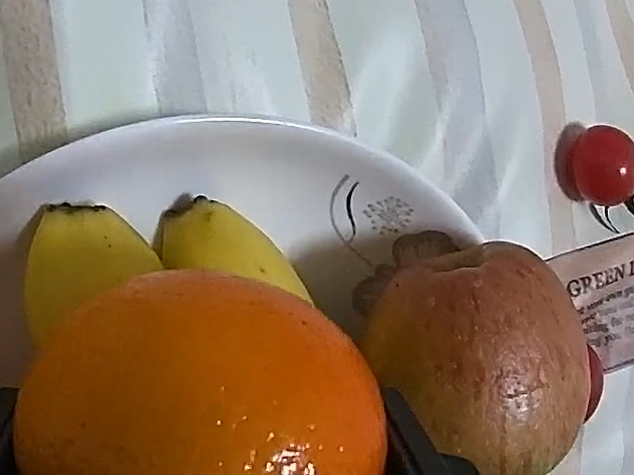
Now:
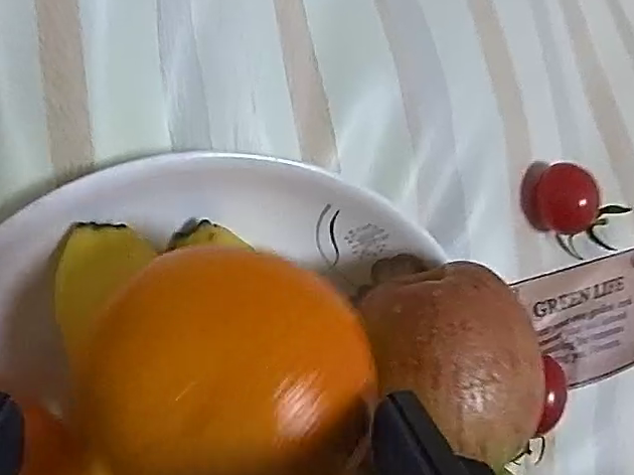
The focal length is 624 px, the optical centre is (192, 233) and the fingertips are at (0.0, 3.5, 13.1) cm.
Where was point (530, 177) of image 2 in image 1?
[565, 141]
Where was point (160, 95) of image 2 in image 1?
[143, 50]
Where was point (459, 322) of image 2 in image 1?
[503, 318]
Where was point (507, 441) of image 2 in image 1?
[552, 449]
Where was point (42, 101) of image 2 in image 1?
[3, 59]
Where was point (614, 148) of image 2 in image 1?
out of view
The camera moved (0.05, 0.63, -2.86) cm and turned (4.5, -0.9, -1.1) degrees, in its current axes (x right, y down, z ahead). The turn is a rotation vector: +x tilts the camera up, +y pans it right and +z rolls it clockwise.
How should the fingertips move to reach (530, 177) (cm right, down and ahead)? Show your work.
Match in image 1: (565, 141)
Lens distortion: too large to triangulate
Depth ≈ 20.7 cm
Right of the camera ≈ 12.6 cm
Down from the camera ≈ -2.1 cm
Offset = (right, down, depth) − fingertips = (12.6, -2.1, 20.7) − (0.0, 3.5, 13.1) = (12.6, -5.6, 7.6) cm
Between the fingers? no
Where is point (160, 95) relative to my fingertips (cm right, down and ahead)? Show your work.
Match in image 1: (143, 50)
Lens distortion: small
With the camera's turn undone = (143, 50) rotated by (-4.5, 0.9, 1.1) degrees = (157, 102)
Parallax in y = 102 − 95 = 7 px, too small to triangulate
Depth ≈ 18.1 cm
Right of the camera = (x − centre x) × depth / focal length = (160 − 192) × 18.1 / 624 = -0.9 cm
Down from the camera = (y − centre y) × depth / focal length = (95 − 233) × 18.1 / 624 = -4.0 cm
Offset = (right, down, depth) − fingertips = (-0.9, -4.0, 18.1) − (0.0, 3.5, 13.1) = (-0.9, -7.5, 5.0) cm
Between the fingers? no
